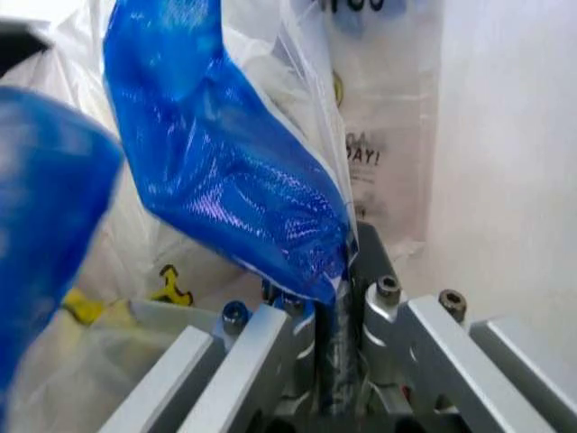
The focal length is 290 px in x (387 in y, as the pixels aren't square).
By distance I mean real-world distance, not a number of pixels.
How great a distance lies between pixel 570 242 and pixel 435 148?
5.96 inches

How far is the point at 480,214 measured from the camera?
331 millimetres

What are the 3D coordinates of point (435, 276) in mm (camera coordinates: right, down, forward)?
(196, 57, 380)

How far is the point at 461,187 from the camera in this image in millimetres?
331

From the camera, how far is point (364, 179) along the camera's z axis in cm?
37.8

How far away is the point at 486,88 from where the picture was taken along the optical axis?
29.0 centimetres

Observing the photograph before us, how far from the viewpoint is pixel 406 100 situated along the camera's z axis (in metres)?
0.317

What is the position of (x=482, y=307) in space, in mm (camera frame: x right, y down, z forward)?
(249, 84, 364)

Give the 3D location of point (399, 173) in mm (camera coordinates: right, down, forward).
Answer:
(140, -41, 355)

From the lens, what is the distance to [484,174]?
0.316 metres

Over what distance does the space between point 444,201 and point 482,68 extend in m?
0.113

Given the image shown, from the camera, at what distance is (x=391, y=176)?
1.183ft

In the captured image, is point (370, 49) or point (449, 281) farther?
point (449, 281)

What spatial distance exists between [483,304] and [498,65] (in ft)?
0.700

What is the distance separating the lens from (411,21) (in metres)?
0.277

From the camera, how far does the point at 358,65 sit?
13.17 inches

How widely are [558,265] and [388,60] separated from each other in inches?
9.74

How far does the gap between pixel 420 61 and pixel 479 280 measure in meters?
0.211

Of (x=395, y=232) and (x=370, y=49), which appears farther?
(x=395, y=232)

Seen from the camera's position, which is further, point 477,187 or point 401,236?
point 401,236

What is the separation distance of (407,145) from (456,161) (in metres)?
0.054
